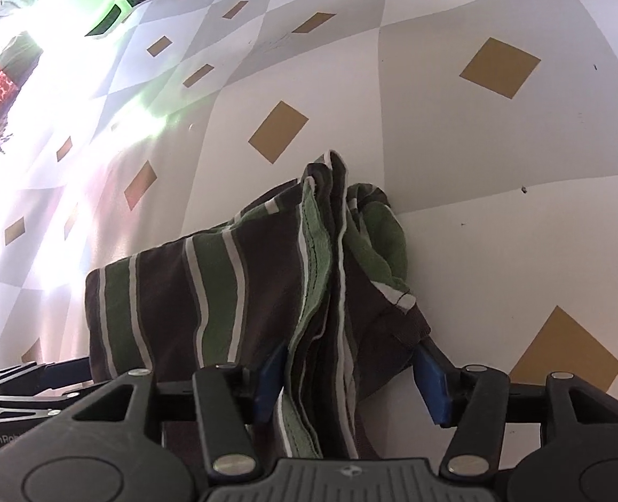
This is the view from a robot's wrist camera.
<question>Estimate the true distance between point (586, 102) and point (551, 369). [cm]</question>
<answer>Around 15.4 cm.</answer>
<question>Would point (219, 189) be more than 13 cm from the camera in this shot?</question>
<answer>Yes</answer>
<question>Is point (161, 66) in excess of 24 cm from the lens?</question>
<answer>Yes</answer>
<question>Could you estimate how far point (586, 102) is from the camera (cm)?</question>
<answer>It's about 17.8 cm away.</answer>
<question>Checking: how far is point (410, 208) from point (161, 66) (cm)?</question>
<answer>roughly 56.8 cm</answer>
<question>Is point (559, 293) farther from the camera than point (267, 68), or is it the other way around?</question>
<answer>Point (267, 68), I'd say.</answer>
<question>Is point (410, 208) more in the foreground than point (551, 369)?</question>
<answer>No</answer>
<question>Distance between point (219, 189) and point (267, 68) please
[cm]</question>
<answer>13.3 cm or so.</answer>
